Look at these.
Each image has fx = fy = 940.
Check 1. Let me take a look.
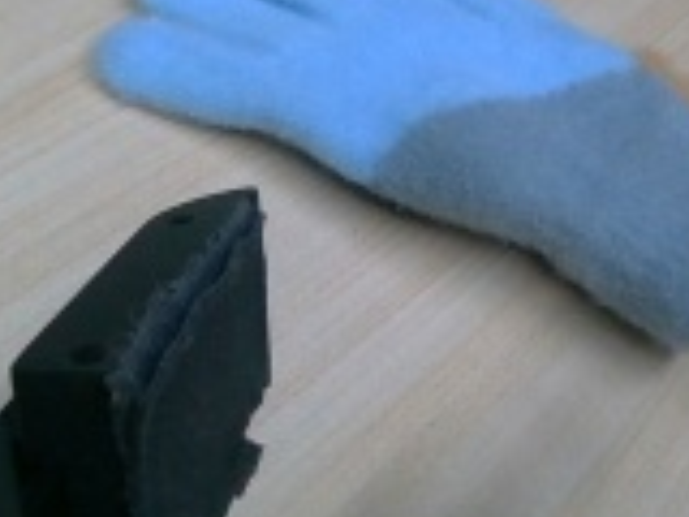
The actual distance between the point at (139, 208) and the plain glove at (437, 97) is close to 0.06 metres.
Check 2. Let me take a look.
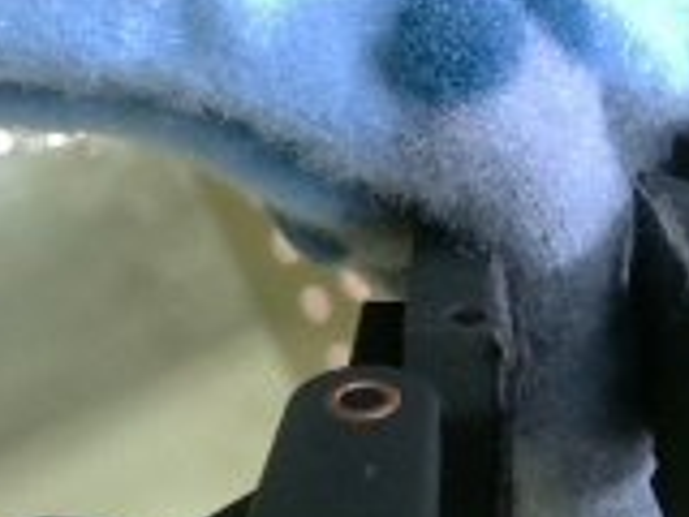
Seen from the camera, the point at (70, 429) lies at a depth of 0.21 metres.
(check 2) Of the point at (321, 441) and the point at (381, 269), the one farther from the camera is the point at (381, 269).
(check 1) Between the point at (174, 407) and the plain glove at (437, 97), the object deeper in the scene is the plain glove at (437, 97).
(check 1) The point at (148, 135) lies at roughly 0.17 metres from the camera.
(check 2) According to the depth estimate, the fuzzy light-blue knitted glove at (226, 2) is 0.08 metres from the camera.
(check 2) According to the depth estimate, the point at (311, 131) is 0.09 metres from the camera.
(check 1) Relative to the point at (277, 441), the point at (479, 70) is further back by 0.04 metres.
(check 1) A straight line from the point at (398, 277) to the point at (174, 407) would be 0.09 metres long.
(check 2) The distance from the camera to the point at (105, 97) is 0.09 metres.
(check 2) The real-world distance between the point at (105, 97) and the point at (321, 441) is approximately 0.04 metres.
